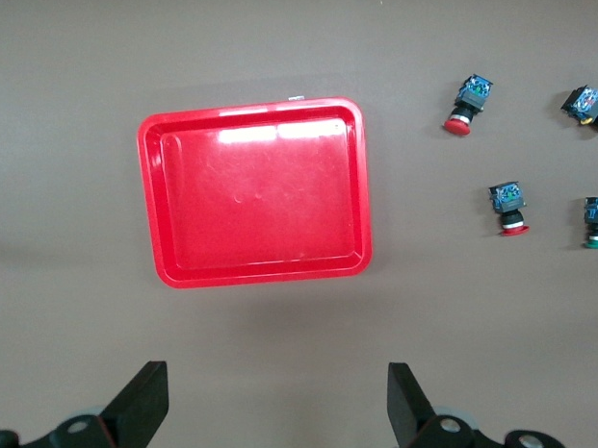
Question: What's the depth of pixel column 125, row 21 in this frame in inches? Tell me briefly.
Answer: That's 21.8 in.

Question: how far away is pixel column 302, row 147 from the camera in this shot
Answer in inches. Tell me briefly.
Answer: That's 22.3 in.

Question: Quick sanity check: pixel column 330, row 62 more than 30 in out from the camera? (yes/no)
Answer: no

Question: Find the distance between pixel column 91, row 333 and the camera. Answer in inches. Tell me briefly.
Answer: The depth is 24.4 in.

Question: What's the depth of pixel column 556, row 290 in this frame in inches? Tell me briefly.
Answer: It's 23.1 in away.

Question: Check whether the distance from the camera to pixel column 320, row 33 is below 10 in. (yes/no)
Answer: no

